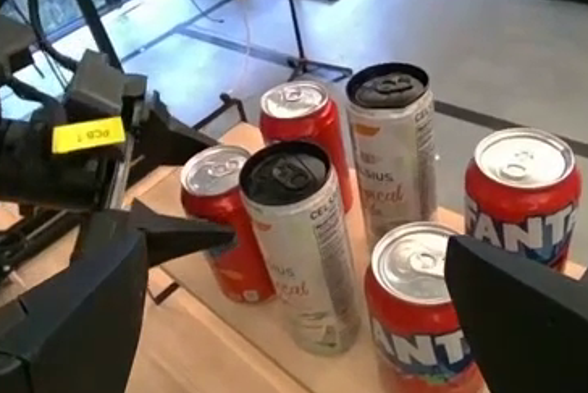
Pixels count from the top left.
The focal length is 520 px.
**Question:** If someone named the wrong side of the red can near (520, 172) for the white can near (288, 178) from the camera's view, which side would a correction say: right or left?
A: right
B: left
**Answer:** B

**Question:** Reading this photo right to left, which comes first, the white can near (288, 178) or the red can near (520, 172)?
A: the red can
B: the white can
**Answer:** A

